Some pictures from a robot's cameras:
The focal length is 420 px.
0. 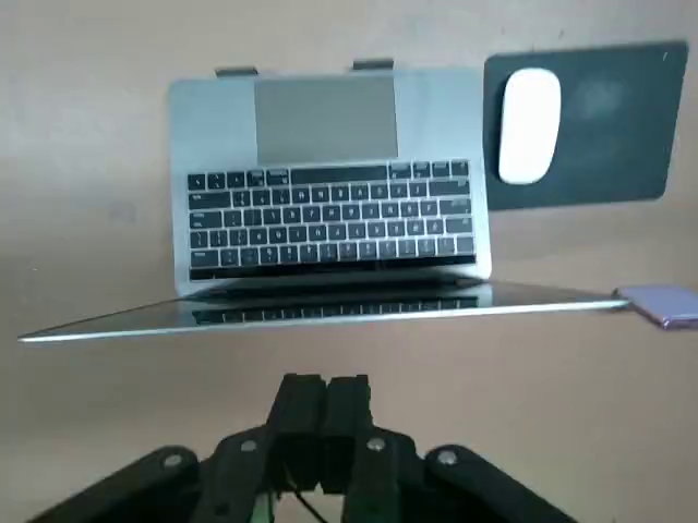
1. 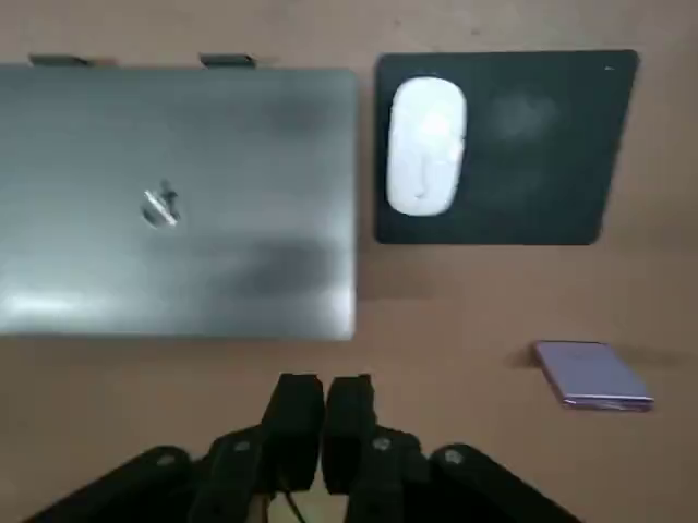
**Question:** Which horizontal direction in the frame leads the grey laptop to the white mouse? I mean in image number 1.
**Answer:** right

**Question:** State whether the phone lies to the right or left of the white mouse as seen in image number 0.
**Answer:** right

